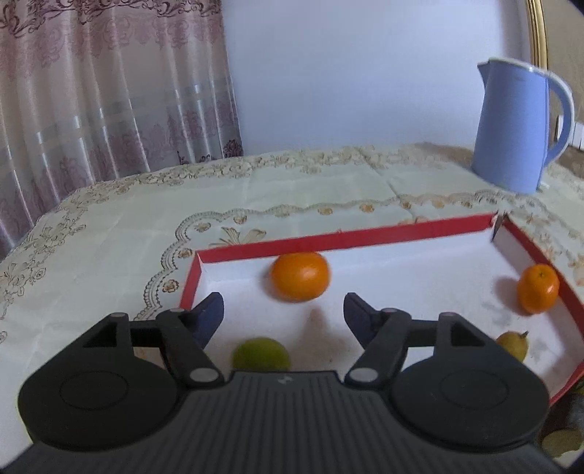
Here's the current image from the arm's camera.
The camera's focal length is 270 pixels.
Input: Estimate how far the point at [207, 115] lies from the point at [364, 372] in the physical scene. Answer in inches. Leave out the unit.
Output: 46.7
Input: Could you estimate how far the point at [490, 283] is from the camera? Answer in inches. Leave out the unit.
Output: 7.9
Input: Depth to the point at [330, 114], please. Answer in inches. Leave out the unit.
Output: 40.6
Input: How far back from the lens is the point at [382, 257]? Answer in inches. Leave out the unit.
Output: 9.4
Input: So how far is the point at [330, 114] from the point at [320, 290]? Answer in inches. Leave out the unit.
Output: 39.3
